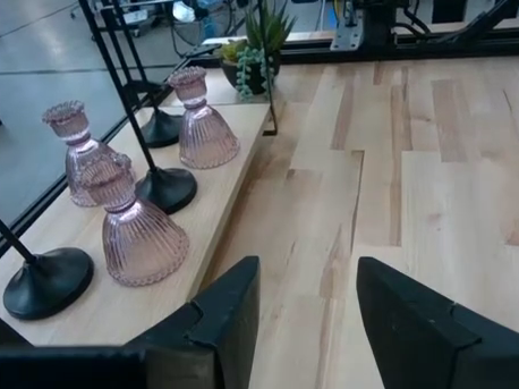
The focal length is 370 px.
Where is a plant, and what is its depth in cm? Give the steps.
Position in the image: (279, 23)
Edge pixels: (245, 21), (290, 31)
Span in pixels = sqrt((290 - 245)**2 + (31 - 21)**2) = 46 px
True span ~ 7.3 cm
Depth = focal length * true span / span in pixels = 370 * 7.3 / 46 = 58.7 cm
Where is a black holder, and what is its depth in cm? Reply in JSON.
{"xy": [52, 278], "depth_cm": 28.3}
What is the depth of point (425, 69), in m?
0.597
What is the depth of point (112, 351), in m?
0.036
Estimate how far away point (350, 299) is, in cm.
30.4
